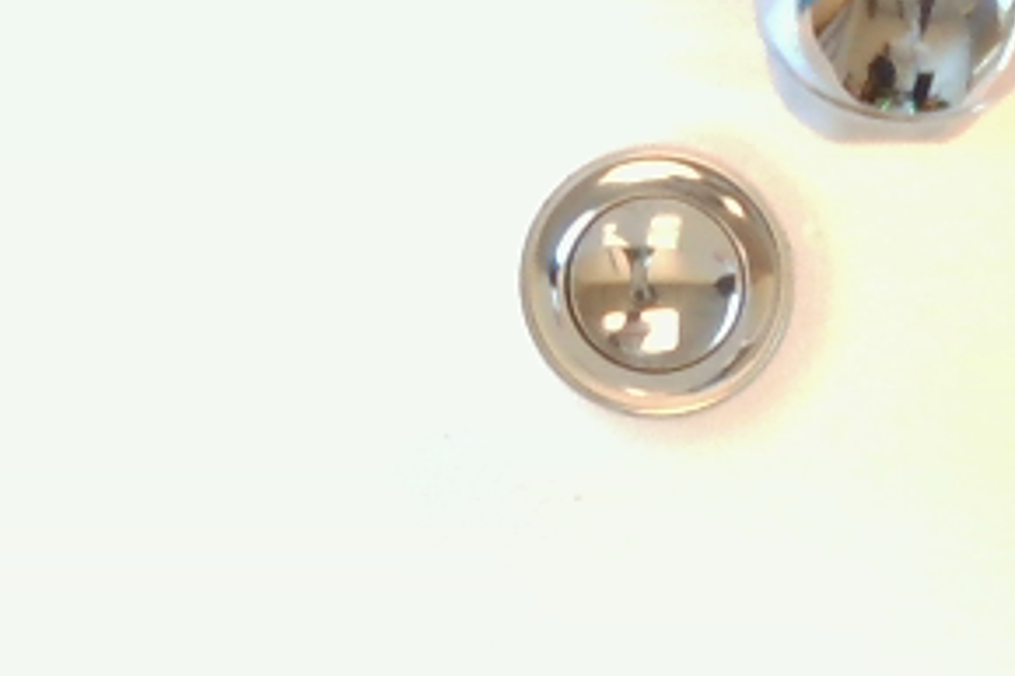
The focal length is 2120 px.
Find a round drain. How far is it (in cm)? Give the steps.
Position in the image: (656, 281)
Edge pixels: (523, 283), (785, 283)
Span in pixels = 785 - 523 = 262 px
True span ≈ 4.4 cm
Distance = focal length × true span / span in pixels = 2120 × 4.4 / 262 = 35.6 cm
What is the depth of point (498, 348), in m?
0.364
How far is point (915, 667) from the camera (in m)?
0.357
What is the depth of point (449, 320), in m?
0.365
